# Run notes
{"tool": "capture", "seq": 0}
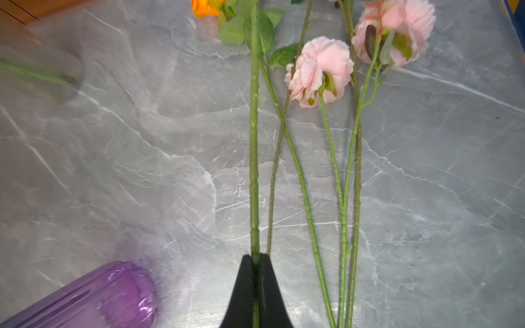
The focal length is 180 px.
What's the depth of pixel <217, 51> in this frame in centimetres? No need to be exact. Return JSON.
{"result_cm": 28}

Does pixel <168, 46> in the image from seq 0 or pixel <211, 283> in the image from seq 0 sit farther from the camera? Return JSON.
{"result": "pixel <168, 46> in the image from seq 0"}

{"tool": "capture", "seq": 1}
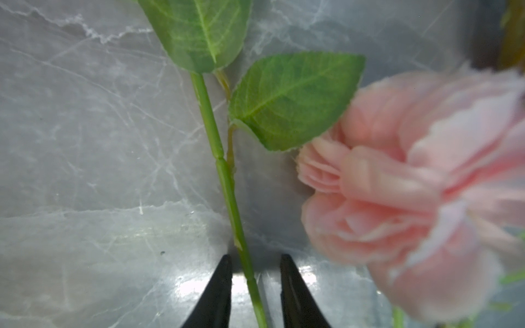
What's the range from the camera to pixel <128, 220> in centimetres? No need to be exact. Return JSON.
{"result_cm": 10}

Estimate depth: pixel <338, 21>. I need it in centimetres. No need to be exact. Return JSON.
{"result_cm": 8}

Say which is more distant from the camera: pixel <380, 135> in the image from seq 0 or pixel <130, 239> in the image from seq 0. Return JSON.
{"result": "pixel <130, 239> in the image from seq 0"}

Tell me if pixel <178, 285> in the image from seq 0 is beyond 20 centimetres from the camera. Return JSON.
{"result": true}

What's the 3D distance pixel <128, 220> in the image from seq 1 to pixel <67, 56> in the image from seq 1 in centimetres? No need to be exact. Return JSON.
{"result_cm": 8}

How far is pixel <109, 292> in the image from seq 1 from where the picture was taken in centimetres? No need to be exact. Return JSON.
{"result_cm": 10}

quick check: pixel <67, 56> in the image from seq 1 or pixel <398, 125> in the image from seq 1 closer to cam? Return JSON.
{"result": "pixel <398, 125> in the image from seq 1"}

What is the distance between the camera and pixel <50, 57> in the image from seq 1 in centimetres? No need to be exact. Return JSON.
{"result_cm": 9}

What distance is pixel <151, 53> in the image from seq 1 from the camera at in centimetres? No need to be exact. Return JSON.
{"result_cm": 9}

